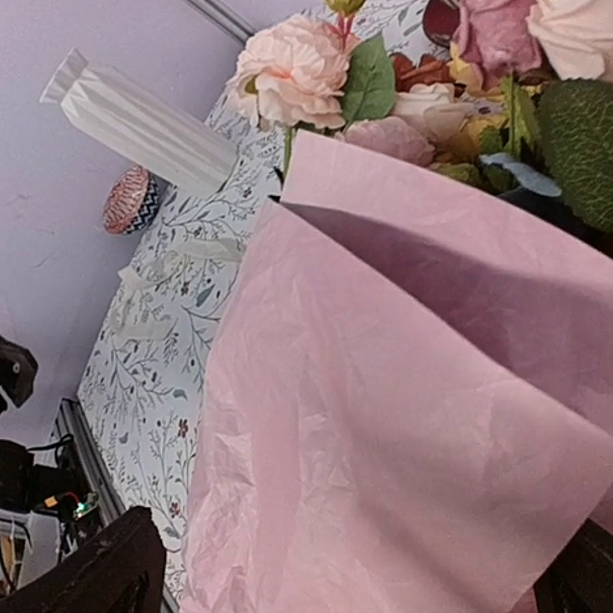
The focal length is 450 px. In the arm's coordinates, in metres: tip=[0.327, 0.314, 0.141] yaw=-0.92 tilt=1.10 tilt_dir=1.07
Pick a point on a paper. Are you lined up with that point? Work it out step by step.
Paper: pixel (438, 377)
Where the gripper would land if lowered straight down: (521, 517)
Gap right in the image ~ 0.022 m, after correcting for the viewing angle (in raw pixels, the point is left of the landing spot)
Gap up in the image ~ 0.036 m
Image right, in the arm's axes = (cos(yaw), sin(yaw)) = (cos(-0.92), sin(-0.92)) = (0.606, -0.796)
Image up, in the arm's axes = (-sin(yaw), cos(yaw)) = (0.796, 0.606)
Move = gap right * image right + gap up * image up = 0.022 * (0.606, -0.796) + 0.036 * (0.796, 0.606) = (0.042, 0.004) m
Target = tip + move = (0.327, 0.314) + (0.042, 0.004) = (0.369, 0.318) m
Distance to move = sqrt(0.042**2 + 0.004**2) = 0.042 m
Lined up (within 0.02 m)? 0.042 >= 0.02, so no
